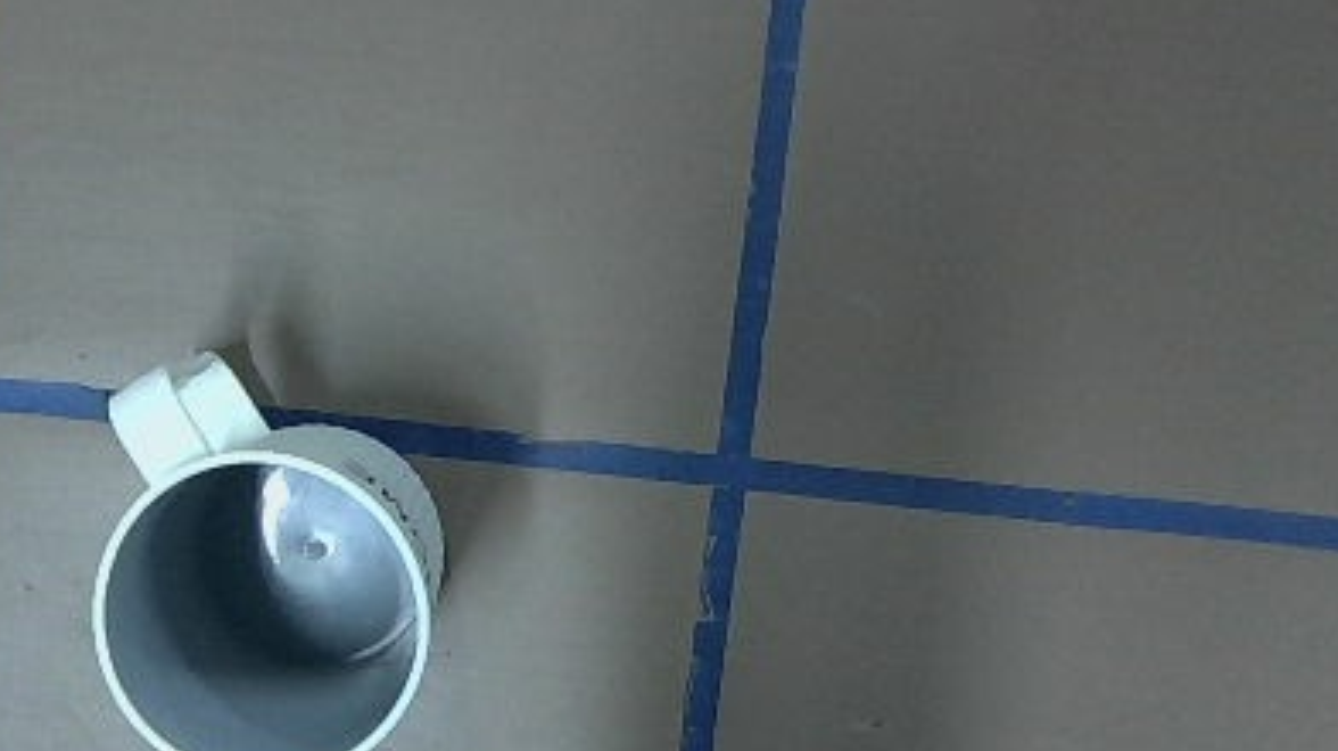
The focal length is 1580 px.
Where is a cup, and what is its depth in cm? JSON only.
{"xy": [274, 568], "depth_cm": 47.9}
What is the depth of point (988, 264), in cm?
46.9
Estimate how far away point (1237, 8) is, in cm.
46.1
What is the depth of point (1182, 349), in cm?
47.1
